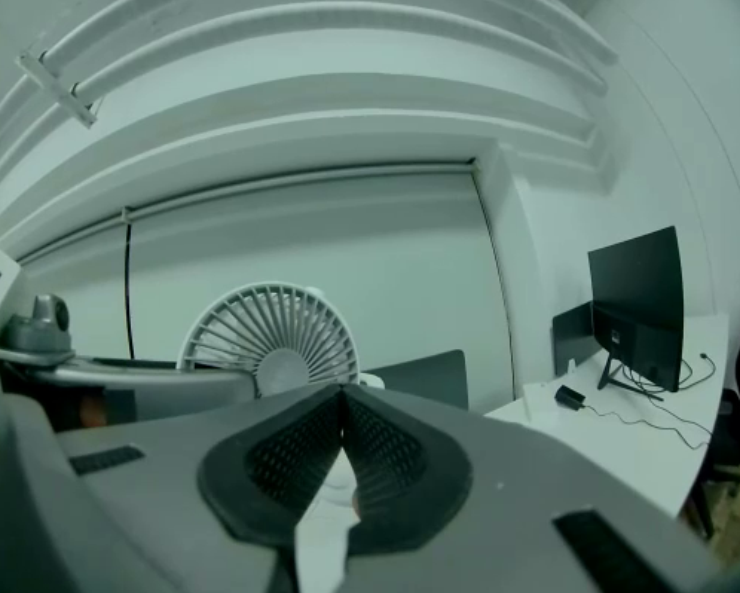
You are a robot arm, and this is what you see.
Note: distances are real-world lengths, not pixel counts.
Input: Distance of pixel (293, 100) relative to pixel (186, 213)?
Output: 65.3 centimetres.
Input: What distance separates pixel (375, 286) from the camera?
Output: 85.6 centimetres.
Input: So how far away from us is pixel (186, 213) in this picture?
Output: 74.2 centimetres.
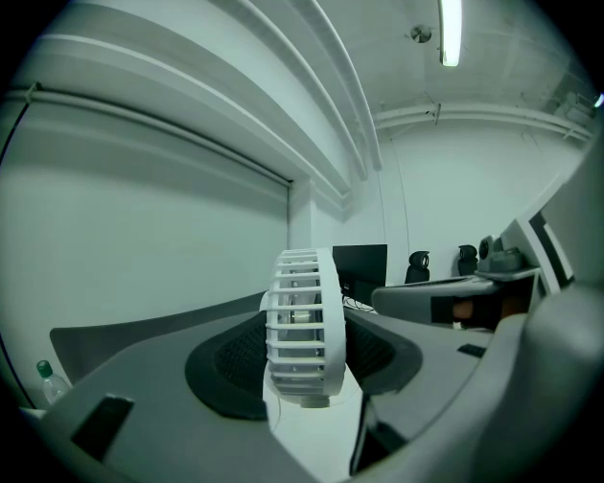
Input: Distance of pixel (275, 290) relative to pixel (280, 222)?
Output: 103.4 centimetres.
Input: What distance separates pixel (397, 130) from the camera?
Output: 160.2 centimetres.
Input: So how far away from us is pixel (280, 222) in this picture?
Output: 109.5 centimetres.
